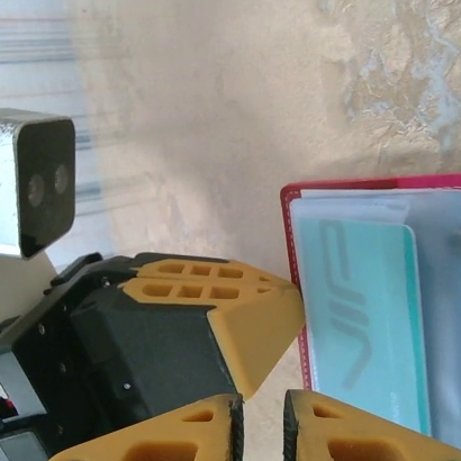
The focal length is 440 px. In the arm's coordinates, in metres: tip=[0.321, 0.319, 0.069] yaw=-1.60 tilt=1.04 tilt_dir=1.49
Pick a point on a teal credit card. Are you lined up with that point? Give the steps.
Teal credit card: at (358, 265)
Going straight down, the gripper lands at: (424, 344)
Error right in the picture ≈ -0.023 m
Error up in the picture ≈ 0.014 m
Picture right, in the arm's axes = (cos(yaw), sin(yaw)) = (cos(-1.60), sin(-1.60)) = (-0.029, -1.000)
Picture up, in the arm's axes = (-sin(yaw), cos(yaw)) = (1.000, -0.029)
Move = error right × picture right + error up × picture up = -0.023 × (-0.029, -1.000) + 0.014 × (1.000, -0.029) = (0.015, 0.023) m
Goal = tip + move = (0.321, 0.319) + (0.015, 0.023) = (0.336, 0.342) m
Distance to move = √(0.015² + 0.023²) = 0.027 m
Lined up (within 0.02 m)? 0.027 ≥ 0.02, so no
